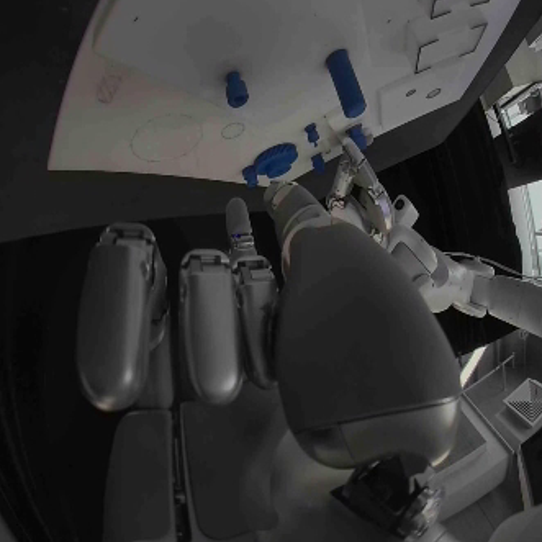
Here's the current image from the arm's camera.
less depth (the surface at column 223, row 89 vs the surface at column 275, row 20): the surface at column 275, row 20
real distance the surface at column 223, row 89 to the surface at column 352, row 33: 3.5 inches
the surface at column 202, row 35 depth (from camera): 3.1 inches
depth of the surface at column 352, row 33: 3.8 inches
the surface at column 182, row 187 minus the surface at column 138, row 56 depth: 8.0 inches
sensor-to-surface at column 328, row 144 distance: 12.1 inches
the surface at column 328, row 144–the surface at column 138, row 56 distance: 11.4 inches
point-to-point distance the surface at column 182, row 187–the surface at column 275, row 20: 9.0 inches
